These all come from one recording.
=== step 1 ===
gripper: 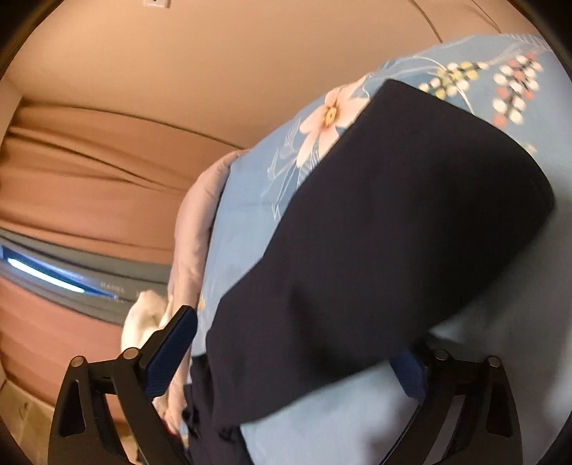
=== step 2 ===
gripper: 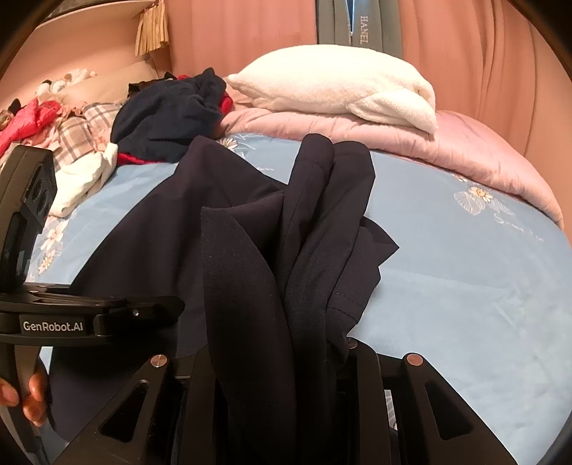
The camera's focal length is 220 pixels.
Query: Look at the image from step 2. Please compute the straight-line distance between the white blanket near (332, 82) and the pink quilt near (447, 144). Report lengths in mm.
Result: about 295 mm
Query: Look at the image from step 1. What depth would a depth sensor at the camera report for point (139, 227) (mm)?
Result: about 1006 mm
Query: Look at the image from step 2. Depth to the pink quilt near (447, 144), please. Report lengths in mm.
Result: about 365 mm
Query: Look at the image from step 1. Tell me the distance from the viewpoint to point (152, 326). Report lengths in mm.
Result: about 553 mm
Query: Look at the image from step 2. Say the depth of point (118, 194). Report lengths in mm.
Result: about 369 mm
